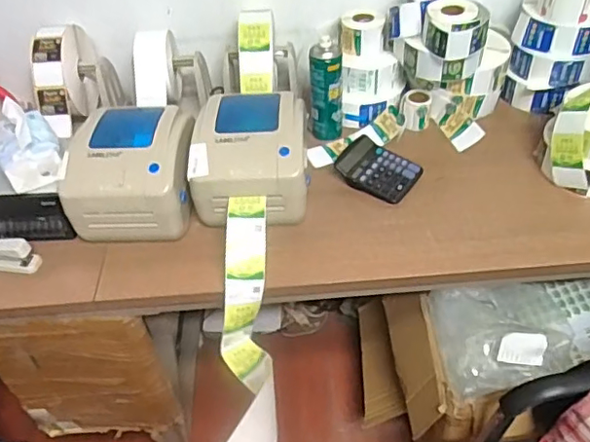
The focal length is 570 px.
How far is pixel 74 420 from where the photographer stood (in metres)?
1.294

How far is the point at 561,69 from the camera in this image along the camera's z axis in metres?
1.199

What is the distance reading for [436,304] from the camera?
4.098 feet

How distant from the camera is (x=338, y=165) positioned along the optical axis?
1131 millimetres

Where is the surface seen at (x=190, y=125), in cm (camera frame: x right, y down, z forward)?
(-19.1, -17.5, 103.8)

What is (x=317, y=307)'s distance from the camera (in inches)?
71.99

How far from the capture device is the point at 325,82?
1135 millimetres

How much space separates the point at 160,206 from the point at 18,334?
1.247 feet

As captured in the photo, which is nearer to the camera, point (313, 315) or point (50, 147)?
point (50, 147)

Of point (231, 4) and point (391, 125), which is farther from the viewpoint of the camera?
point (231, 4)

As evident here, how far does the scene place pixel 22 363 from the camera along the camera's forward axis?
112.1cm

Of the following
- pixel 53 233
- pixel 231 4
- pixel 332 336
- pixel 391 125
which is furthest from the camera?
pixel 332 336

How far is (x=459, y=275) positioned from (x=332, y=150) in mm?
399

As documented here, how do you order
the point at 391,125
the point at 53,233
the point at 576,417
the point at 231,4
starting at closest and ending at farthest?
the point at 576,417, the point at 53,233, the point at 391,125, the point at 231,4

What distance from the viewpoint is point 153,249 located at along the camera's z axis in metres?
1.031

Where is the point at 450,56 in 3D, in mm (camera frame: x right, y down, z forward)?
(299, -315, 1094)

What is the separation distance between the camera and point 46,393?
1.217m

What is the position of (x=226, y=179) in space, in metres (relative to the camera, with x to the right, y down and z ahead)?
(-0.116, -0.070, 0.958)

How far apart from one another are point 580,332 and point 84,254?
1.062 m

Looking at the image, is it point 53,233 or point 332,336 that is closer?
point 53,233

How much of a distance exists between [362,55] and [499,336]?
661mm

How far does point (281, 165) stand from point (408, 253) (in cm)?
26.9

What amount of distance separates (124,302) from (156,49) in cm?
52.0
